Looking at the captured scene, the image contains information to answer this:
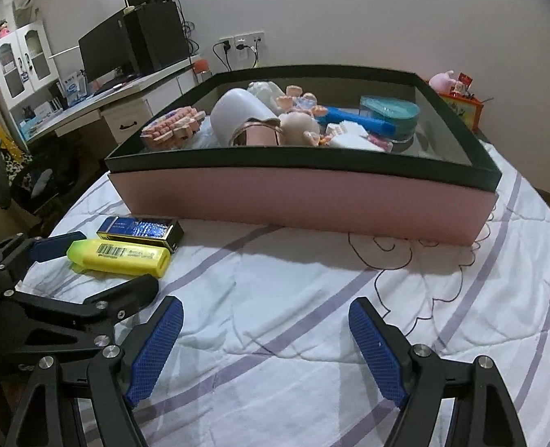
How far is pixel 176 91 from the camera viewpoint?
3.287 feet

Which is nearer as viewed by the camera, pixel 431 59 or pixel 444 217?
pixel 444 217

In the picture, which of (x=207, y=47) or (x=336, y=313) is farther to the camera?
(x=207, y=47)

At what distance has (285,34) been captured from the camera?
0.977 meters

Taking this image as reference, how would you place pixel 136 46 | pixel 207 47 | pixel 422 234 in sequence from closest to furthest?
pixel 422 234 → pixel 136 46 → pixel 207 47

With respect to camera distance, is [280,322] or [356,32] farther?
[356,32]

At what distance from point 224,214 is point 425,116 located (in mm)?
235

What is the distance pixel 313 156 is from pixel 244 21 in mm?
1292

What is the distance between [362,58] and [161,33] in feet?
3.162

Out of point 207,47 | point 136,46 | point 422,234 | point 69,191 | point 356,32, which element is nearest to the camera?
point 422,234

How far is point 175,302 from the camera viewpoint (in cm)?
10.4

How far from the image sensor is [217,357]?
10.9 centimetres

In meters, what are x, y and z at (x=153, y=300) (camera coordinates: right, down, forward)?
(-0.074, 0.047, 0.135)

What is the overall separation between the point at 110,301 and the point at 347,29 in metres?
1.305

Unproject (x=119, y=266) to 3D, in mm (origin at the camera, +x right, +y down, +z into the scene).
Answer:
(-106, 28, 147)

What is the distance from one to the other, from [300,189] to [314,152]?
2.5 centimetres

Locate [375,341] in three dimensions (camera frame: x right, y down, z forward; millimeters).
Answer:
(38, 44, 82)

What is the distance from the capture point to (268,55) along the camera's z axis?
1078mm

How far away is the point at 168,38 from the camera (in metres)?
0.898

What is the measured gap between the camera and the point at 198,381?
10.0cm

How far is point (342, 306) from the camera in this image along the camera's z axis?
122 mm

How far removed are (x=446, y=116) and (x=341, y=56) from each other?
43.74 inches

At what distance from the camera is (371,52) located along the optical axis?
3.078 feet
